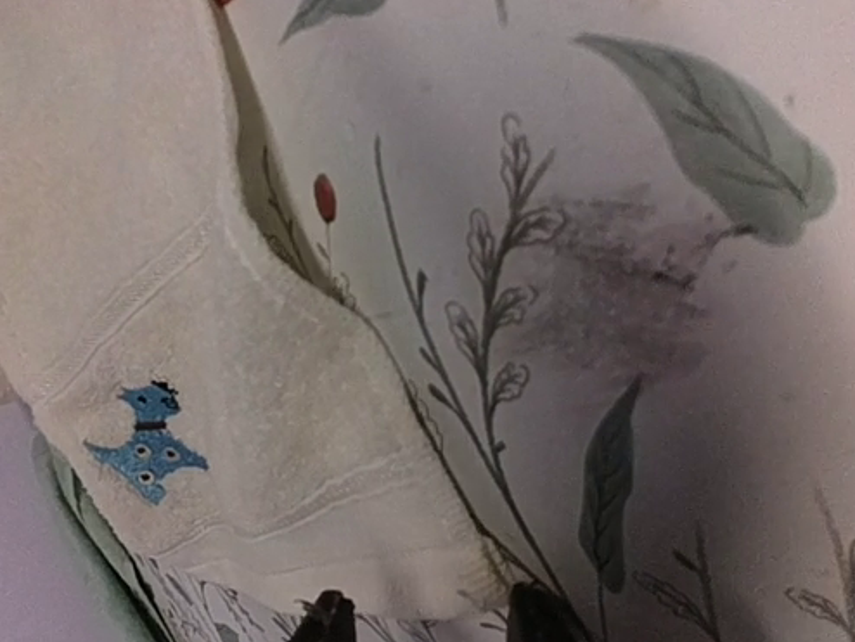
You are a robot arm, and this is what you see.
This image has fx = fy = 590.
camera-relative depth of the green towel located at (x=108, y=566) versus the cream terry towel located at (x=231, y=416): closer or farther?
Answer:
farther
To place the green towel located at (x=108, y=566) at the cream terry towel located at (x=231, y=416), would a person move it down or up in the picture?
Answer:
up
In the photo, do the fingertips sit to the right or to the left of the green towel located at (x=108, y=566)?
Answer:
right
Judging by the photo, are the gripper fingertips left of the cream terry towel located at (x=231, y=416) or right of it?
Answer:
right
